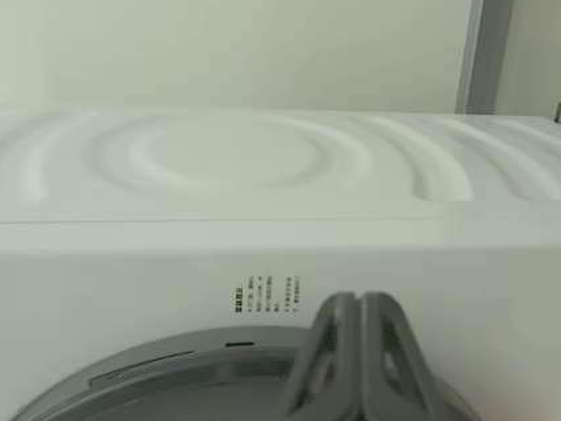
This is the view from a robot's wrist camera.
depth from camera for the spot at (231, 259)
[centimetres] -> 30.3 centimetres
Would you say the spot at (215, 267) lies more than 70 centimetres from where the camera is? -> No
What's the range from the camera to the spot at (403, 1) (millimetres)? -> 718 millimetres
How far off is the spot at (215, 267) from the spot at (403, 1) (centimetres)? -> 51.2 centimetres
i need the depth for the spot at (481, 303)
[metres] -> 0.330 metres
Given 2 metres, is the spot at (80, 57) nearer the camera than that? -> Yes
